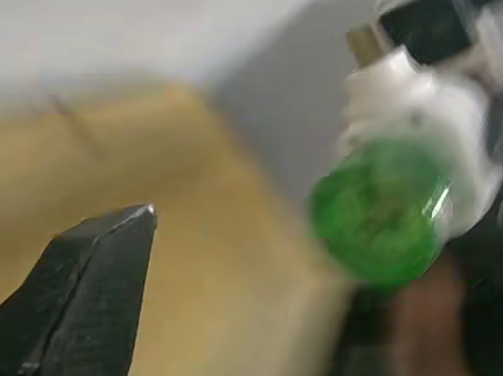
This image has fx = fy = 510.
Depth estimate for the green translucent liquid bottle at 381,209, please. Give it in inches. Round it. 7 inches.
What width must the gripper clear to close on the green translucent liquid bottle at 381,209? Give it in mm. About 48 millimetres.
